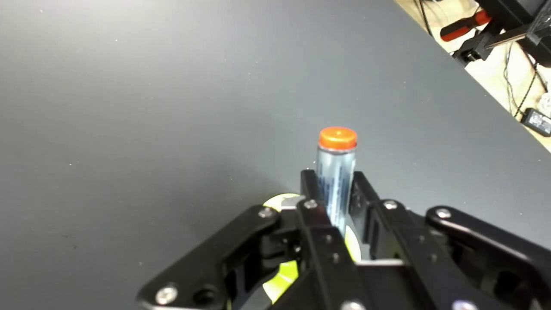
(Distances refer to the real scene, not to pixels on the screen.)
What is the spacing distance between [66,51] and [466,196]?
470mm

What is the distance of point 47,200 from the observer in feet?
1.02

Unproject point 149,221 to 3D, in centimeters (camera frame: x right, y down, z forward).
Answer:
(-13.2, 6.7, 32.8)

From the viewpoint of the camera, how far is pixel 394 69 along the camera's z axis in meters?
0.36

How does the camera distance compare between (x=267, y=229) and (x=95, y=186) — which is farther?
(x=95, y=186)

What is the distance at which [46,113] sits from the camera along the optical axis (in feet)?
1.01

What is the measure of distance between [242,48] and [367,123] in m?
0.16

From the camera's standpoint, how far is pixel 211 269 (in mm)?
90

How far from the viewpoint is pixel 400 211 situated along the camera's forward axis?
4.90 inches

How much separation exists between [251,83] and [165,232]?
0.18 metres

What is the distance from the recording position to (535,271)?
9.2 centimetres

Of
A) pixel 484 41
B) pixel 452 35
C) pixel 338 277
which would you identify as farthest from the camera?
pixel 452 35

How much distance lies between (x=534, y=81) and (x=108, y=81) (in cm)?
164.9

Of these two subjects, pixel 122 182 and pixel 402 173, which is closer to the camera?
pixel 122 182

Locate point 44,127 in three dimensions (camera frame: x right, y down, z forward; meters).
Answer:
(-0.227, -0.028, 0.309)

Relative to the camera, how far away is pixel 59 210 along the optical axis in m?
0.31

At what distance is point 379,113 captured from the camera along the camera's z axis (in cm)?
36.4

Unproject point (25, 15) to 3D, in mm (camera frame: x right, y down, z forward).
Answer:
(-240, -135, 302)

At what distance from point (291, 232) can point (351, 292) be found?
0.05 meters

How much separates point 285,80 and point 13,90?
266 mm

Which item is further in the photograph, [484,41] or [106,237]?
[484,41]

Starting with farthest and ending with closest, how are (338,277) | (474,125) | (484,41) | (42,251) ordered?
(484,41)
(474,125)
(42,251)
(338,277)

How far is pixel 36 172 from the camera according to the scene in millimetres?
309
